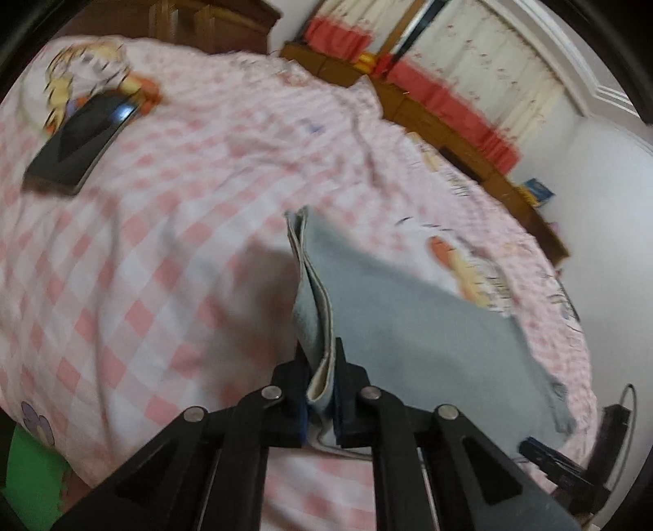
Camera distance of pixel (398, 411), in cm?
6.9 cm
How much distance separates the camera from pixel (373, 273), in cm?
20.3 cm
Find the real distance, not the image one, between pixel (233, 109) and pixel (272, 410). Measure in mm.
412 mm
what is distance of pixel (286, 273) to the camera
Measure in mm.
177 mm
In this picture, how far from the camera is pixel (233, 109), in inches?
12.4 in
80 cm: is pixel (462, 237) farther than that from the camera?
no
